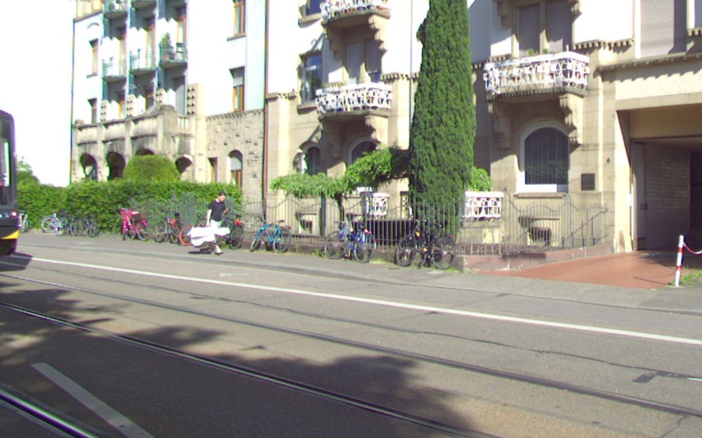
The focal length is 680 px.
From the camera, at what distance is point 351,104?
2574 cm

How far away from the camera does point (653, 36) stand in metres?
17.3

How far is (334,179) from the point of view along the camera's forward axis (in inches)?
860

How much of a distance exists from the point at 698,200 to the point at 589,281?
43.4 feet

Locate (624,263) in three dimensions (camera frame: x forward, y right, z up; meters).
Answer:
(14.94, 6.26, -1.02)

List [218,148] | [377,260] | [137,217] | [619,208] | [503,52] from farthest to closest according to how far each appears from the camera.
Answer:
1. [218,148]
2. [137,217]
3. [503,52]
4. [619,208]
5. [377,260]

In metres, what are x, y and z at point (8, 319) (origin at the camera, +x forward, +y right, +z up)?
(9.10, -4.10, -1.18)

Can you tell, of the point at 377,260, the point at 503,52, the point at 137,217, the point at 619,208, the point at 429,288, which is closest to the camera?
the point at 429,288

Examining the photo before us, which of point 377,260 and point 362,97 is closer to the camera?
point 377,260

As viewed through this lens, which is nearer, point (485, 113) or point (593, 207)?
point (593, 207)

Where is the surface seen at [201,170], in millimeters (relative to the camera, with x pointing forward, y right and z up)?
(33368, -6886, 2260)

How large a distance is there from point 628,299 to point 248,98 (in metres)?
23.0

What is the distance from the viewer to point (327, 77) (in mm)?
27016

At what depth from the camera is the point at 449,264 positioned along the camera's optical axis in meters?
14.6

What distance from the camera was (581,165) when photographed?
18372mm

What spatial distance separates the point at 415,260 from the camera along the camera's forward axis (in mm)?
15382

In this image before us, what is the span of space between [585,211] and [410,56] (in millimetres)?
8880

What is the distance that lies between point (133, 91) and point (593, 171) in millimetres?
25195

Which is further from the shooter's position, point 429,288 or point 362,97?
point 362,97

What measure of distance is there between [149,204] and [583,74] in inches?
637

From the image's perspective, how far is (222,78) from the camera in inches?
1273

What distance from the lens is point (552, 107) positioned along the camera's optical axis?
1904cm

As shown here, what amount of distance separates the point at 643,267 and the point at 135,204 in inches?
723
